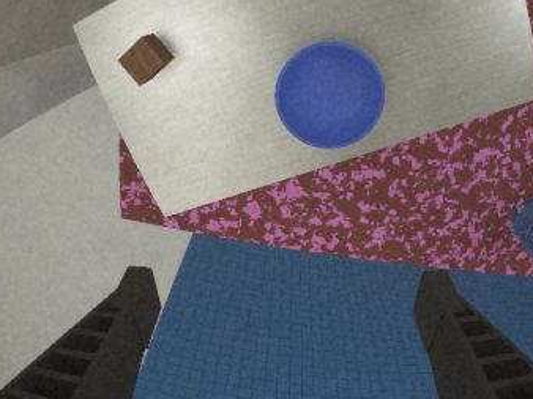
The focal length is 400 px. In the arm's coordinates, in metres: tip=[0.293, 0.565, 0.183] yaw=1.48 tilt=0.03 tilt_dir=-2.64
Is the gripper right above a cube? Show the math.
Cube: at (145, 59)
Going straight down, the gripper lands at: (293, 93)
Offset right in the image ≈ -0.121 m
Offset up in the image ≈ 0.036 m
Image right, in the arm's axes = (cos(yaw), sin(yaw)) = (cos(1.48), sin(1.48)) = (0.091, 0.996)
Image up, in the arm's axes = (-sin(yaw), cos(yaw)) = (-0.996, 0.091)
Move = offset right · image right + offset up · image up = -0.121 · (0.091, 0.996) + 0.036 · (-0.996, 0.091) = (-0.047, -0.117) m
Goal = tip + move = (0.293, 0.565) + (-0.047, -0.117) = (0.246, 0.448) m
Length of the move = √((-0.047)² + (-0.117)²) = 0.126 m
Lined up (within 0.02 m)? 0.126 ≥ 0.02, so no
